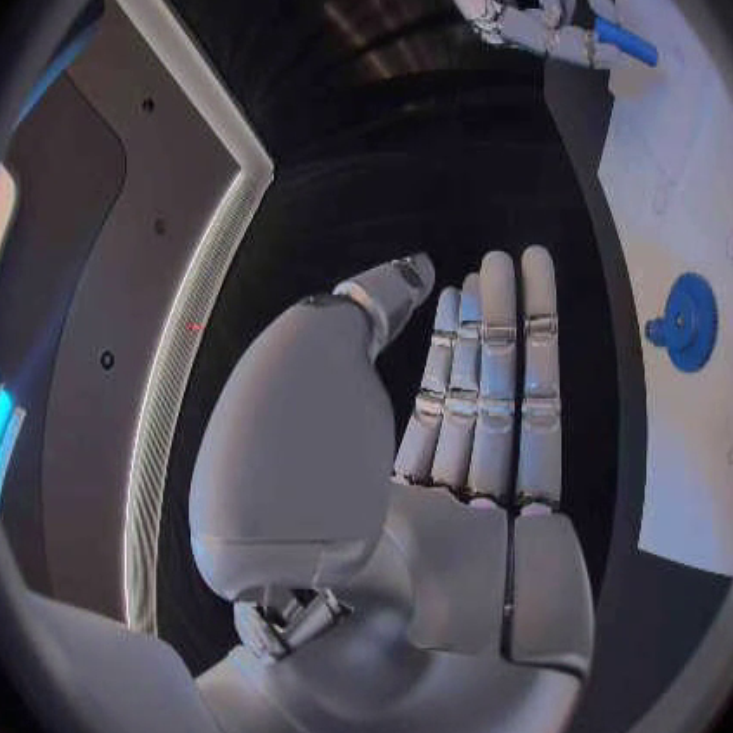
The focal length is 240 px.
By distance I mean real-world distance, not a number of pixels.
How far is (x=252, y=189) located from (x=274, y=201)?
1.030 ft

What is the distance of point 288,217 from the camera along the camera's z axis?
1133 millimetres

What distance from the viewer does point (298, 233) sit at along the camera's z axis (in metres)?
1.038

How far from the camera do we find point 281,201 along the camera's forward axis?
4.046 ft

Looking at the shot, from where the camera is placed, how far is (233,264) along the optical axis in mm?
1282

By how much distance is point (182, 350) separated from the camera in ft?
3.654

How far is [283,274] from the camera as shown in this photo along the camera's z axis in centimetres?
100.3

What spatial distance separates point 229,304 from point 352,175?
852 mm

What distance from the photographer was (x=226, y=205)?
127.9 centimetres

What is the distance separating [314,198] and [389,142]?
0.440 meters

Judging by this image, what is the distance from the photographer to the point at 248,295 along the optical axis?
1096mm

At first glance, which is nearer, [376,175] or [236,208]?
[376,175]

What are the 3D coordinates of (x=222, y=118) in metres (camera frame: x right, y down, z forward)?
(-1.119, -1.458, 1.171)

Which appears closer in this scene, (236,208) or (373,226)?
(373,226)

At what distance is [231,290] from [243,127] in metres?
1.133

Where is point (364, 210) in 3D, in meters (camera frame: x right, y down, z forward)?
(-0.013, -0.506, 0.866)

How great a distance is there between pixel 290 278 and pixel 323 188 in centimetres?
45.2

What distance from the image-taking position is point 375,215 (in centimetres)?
83.1

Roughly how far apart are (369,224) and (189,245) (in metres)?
1.202

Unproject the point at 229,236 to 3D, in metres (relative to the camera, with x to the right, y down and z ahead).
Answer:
(-0.910, -0.664, 1.295)
